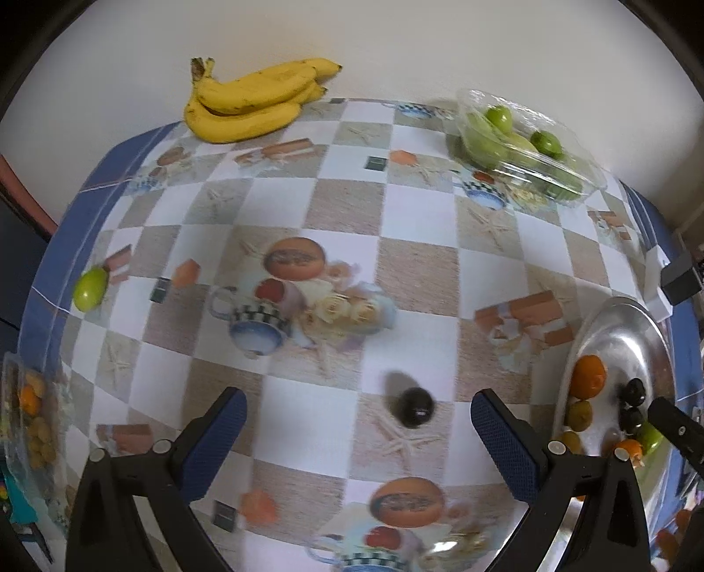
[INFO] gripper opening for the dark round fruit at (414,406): 1.0 inches
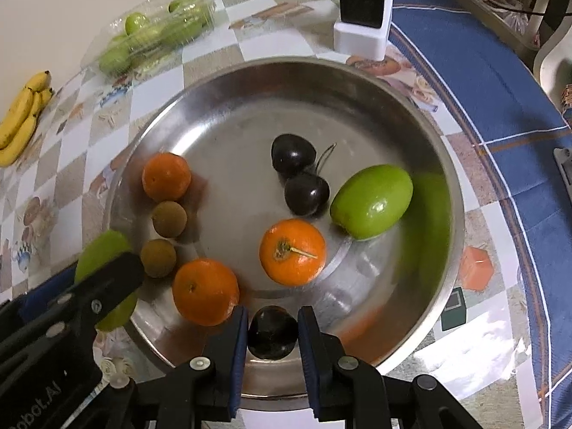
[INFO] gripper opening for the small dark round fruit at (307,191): 1.1 inches
